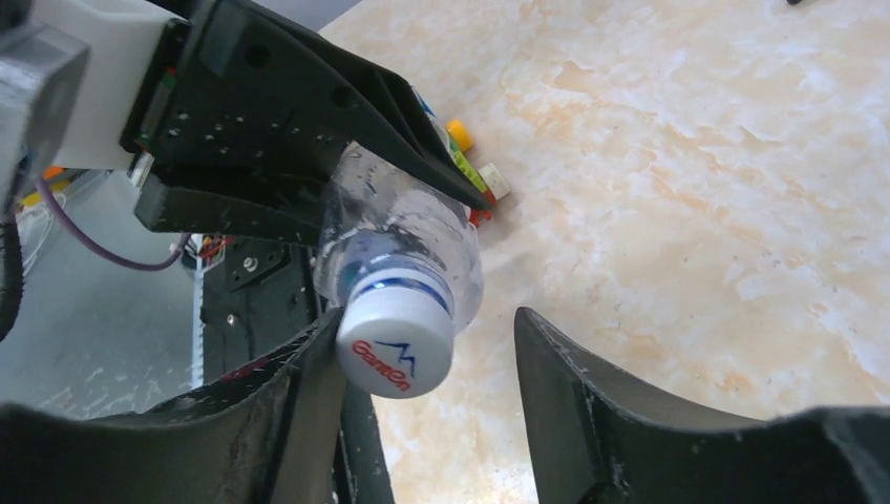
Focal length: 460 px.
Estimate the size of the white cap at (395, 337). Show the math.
True size: about 3.5 cm
Endpoints: (395, 269), (395, 397)
Size in the image = 397 - 269 = 128 px
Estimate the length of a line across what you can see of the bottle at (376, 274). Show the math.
True size: about 5.5 cm
Endpoints: (320, 248), (471, 319)
Size in the image = sqrt((471 - 320)^2 + (319 - 248)^2) = 167 px
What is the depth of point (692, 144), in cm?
30.5
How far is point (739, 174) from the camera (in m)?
0.28
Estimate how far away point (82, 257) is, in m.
0.58
